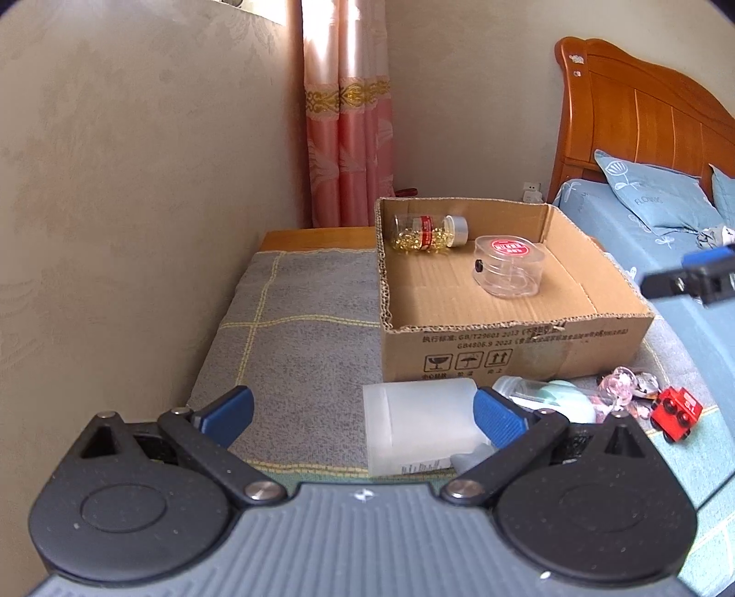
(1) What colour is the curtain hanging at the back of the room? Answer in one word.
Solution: Pink
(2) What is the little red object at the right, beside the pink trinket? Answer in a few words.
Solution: A small toy vehicle
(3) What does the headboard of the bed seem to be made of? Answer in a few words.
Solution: Varnished wood
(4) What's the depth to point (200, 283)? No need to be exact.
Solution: 13 in
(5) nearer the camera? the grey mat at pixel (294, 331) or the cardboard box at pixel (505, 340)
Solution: The cardboard box
